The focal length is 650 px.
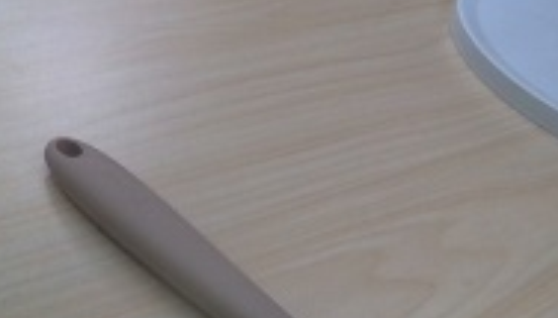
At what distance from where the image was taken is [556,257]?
270mm

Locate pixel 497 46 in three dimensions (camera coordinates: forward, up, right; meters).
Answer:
(0.370, 0.061, 0.117)

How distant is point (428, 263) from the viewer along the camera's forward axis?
0.830 feet

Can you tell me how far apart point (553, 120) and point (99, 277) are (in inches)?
9.31

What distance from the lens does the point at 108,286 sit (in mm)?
213

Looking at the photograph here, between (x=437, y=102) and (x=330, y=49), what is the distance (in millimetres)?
63

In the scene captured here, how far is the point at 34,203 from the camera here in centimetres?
23.3

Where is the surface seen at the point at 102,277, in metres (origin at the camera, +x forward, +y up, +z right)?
(0.215, -0.041, -0.061)

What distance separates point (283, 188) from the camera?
26.6 cm

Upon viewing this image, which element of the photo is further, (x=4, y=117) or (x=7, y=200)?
(x=4, y=117)

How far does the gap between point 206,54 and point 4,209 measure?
13.8 cm

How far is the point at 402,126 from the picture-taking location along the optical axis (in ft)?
1.034

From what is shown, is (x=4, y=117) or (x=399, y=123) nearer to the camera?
(x=4, y=117)

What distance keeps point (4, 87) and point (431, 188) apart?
19.3 centimetres

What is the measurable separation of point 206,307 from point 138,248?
0.032 metres

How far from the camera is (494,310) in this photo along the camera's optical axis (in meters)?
0.242

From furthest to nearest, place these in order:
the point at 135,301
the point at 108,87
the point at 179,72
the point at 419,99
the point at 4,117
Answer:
the point at 419,99
the point at 179,72
the point at 108,87
the point at 4,117
the point at 135,301

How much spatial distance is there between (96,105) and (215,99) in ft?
0.181

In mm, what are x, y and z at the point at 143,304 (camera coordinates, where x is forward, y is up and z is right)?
(210, -49, -46)

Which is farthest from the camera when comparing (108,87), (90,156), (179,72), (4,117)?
(179,72)

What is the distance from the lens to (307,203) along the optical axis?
0.263m

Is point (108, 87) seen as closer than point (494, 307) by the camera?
No

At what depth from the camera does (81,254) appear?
0.221 m
